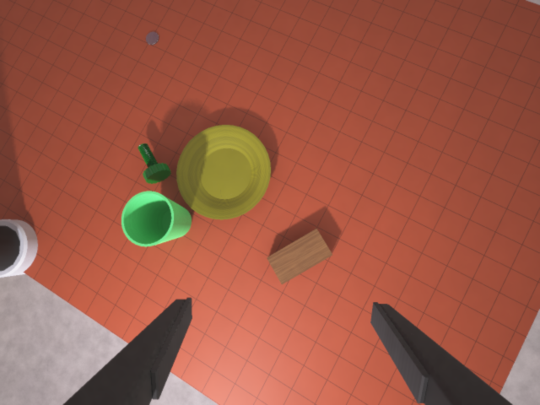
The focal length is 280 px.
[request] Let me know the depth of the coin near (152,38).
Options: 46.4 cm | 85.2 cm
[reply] 46.4 cm
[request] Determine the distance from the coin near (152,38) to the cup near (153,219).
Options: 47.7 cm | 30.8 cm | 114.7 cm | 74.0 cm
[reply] 30.8 cm
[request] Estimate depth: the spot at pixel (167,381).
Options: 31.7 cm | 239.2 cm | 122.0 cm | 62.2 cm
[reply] 122.0 cm
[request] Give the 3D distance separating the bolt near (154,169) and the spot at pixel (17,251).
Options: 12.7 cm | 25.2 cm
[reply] 25.2 cm
